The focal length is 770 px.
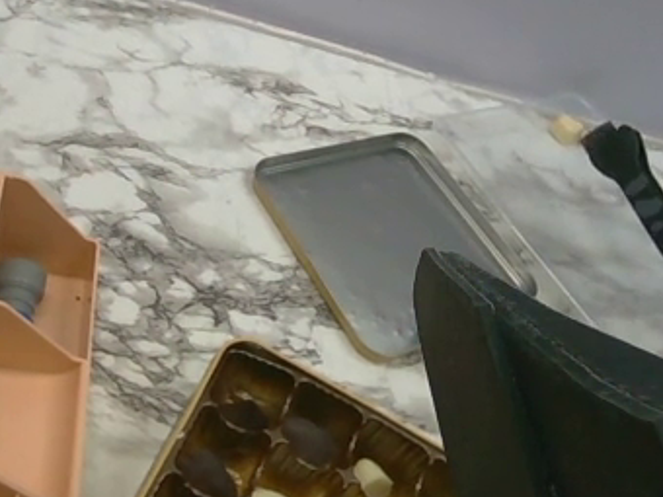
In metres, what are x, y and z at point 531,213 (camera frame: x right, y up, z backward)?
(0.178, 0.033, -0.716)

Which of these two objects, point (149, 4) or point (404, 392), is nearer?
point (404, 392)

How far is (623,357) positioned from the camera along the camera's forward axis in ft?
0.32

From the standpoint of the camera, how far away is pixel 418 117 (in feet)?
2.43

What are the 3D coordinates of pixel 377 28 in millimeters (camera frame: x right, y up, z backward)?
(46, 221, -762)

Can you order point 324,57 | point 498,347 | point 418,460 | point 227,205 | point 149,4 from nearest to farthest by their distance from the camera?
point 498,347, point 418,460, point 227,205, point 149,4, point 324,57

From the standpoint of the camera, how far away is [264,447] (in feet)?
1.38

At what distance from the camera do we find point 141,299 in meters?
0.50

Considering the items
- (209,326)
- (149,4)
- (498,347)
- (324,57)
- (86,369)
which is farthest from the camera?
(324,57)

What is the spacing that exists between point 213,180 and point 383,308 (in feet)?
0.53

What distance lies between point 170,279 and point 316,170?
0.582 ft

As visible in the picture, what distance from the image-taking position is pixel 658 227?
62.8 cm

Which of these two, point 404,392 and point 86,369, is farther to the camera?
point 404,392

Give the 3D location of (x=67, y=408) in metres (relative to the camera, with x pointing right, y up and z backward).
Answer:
(-0.140, -0.085, -0.400)

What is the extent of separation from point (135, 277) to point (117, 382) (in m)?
0.08

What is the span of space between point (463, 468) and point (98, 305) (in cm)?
39.1

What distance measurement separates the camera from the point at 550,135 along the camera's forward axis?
0.81 metres

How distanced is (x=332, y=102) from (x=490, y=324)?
61.1 centimetres

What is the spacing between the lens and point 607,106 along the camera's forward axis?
864mm

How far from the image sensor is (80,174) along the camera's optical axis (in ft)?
1.76

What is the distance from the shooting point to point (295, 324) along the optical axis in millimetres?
534

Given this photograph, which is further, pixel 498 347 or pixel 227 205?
pixel 227 205

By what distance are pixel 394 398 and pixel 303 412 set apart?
103 millimetres
